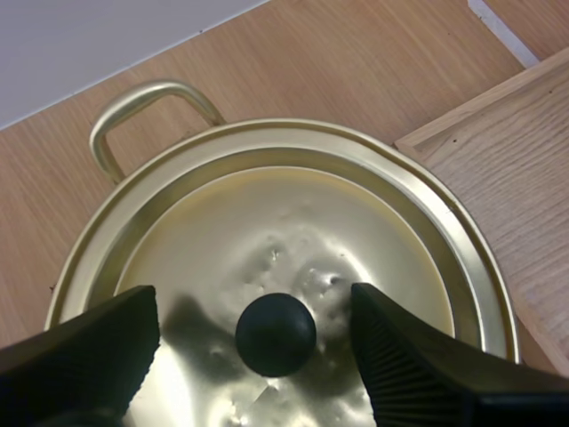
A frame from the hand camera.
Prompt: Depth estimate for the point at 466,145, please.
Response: About 214 millimetres.

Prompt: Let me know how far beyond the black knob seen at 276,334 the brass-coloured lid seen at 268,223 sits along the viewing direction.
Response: Close to 31 millimetres.

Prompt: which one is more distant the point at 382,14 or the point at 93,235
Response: The point at 382,14, I'd say.

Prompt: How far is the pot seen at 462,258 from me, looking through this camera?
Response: 131 millimetres.

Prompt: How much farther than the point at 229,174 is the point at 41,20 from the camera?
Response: About 106 millimetres.

